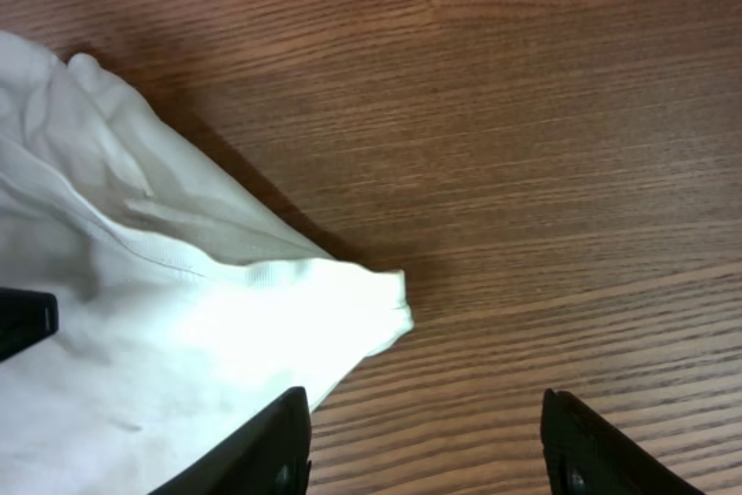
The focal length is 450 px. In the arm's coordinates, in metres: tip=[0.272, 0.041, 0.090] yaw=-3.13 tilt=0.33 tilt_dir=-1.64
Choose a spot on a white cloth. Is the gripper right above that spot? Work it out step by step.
White cloth: at (217, 315)
Going straight down, the gripper lands at: (429, 303)
Gap right in the picture ≈ -0.085 m
Gap up in the picture ≈ -0.002 m
Picture right, in the arm's axes = (cos(yaw), sin(yaw)) = (cos(-3.13), sin(-3.13)) = (-1.000, -0.012)
Picture up, in the arm's axes = (-sin(yaw), cos(yaw)) = (0.012, -1.000)
Move = gap right · picture right + gap up · picture up = -0.085 · (-1.000, -0.012) + (-0.002) · (0.012, -1.000) = (0.085, 0.003) m
Target = tip + move = (0.272, 0.041) + (0.085, 0.003) = (0.357, 0.044) m
Distance to move = √(0.085² + 0.003²) = 0.085 m
Lined up (within 0.02 m)? 0.085 ≥ 0.02, so no
